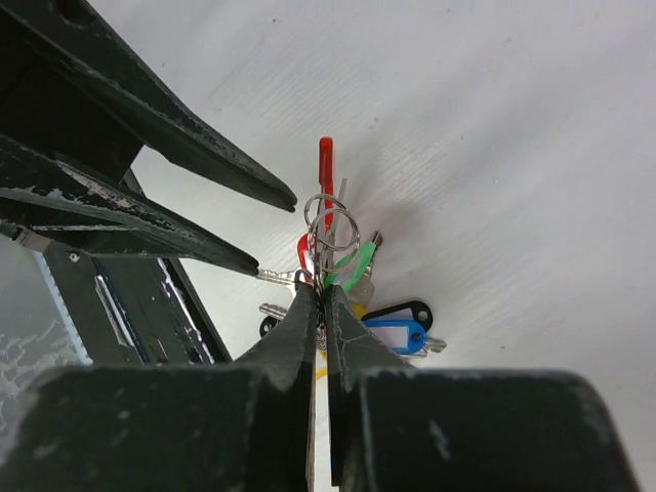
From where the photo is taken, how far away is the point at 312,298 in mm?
126

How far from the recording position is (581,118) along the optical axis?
0.739 ft

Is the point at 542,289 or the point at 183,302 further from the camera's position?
the point at 183,302

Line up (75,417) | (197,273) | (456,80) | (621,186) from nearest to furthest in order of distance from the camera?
(75,417), (621,186), (456,80), (197,273)

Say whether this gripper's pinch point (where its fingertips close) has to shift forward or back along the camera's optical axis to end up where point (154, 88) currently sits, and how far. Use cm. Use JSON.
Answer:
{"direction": "back", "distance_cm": 3.5}

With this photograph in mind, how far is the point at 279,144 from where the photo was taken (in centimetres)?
29.5

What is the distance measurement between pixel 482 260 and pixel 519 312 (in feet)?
0.119

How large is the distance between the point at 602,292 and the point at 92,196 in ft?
0.807

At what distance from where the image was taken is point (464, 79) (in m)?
0.249

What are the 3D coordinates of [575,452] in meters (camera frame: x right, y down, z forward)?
(0.019, 0.015, 0.030)

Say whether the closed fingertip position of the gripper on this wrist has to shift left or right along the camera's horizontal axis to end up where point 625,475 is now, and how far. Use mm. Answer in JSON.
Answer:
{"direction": "right", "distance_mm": 23}

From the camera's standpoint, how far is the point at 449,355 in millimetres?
248

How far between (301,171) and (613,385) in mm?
229

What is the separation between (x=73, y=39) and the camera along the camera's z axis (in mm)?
106

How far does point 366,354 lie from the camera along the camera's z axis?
8.3cm

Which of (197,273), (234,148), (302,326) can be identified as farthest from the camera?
(197,273)

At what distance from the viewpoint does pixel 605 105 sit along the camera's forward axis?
0.725 ft

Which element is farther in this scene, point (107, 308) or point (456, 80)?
point (107, 308)

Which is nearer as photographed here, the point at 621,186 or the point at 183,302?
the point at 621,186

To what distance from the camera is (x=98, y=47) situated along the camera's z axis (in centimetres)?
10.9

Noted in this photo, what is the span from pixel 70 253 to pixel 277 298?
0.211 m

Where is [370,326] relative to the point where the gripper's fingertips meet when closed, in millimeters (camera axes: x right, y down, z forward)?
(29, 34, 110)

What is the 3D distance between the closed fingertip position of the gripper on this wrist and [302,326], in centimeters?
4.9

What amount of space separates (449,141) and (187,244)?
0.189 m

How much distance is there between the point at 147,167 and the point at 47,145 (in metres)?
0.219

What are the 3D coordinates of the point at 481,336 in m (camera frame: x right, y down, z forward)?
(0.093, 0.054, 0.242)

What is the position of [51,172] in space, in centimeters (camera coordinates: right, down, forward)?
(-7.3, -2.0, 10.4)
